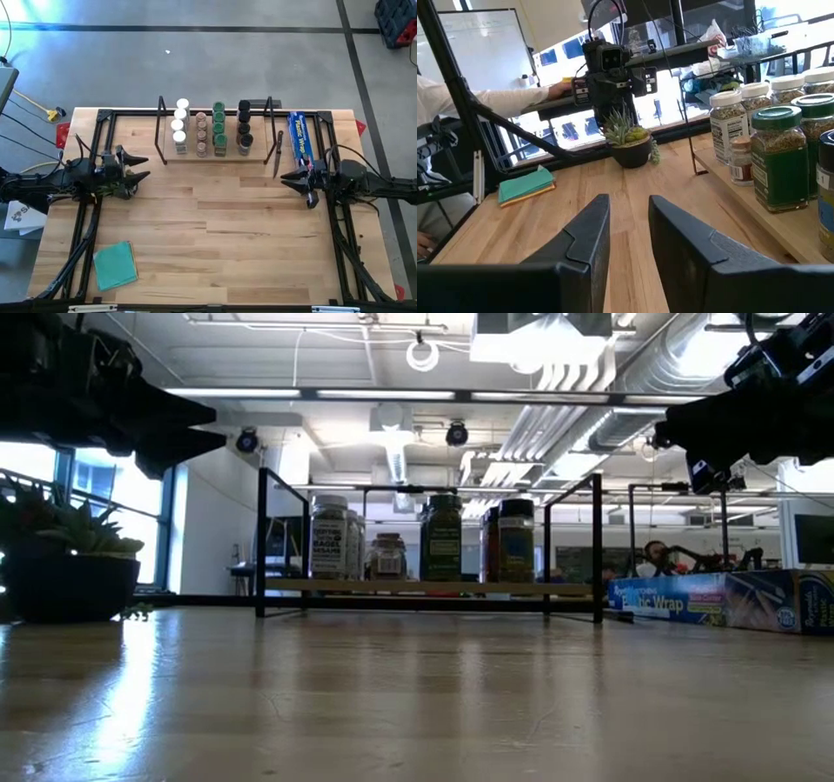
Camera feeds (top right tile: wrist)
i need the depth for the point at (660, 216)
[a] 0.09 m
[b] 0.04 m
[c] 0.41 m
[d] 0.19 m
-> a
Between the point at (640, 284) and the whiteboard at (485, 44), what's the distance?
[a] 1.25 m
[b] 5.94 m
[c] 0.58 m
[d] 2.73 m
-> d
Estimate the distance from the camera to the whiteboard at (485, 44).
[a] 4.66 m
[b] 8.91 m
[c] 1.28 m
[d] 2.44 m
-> d
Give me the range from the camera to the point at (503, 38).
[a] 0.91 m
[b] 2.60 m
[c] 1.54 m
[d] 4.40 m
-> b
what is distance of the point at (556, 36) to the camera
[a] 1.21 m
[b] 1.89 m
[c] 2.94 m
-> c
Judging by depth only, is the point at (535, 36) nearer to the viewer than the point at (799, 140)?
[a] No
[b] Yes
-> a
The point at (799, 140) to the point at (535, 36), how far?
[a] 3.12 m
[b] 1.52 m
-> a
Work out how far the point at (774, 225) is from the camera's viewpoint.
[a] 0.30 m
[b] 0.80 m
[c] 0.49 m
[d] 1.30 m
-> a
